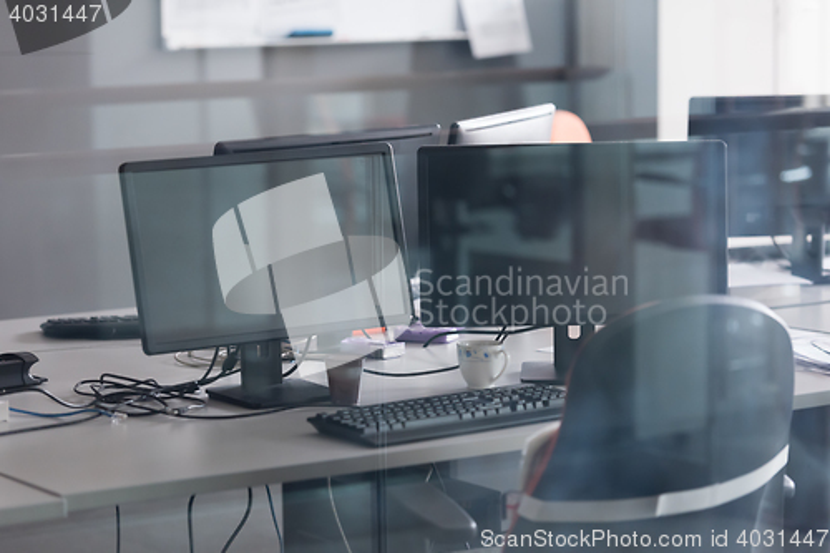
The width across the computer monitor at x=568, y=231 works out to 0.51 m.
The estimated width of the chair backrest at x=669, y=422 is 0.45 m.
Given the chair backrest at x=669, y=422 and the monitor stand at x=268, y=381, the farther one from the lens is the monitor stand.
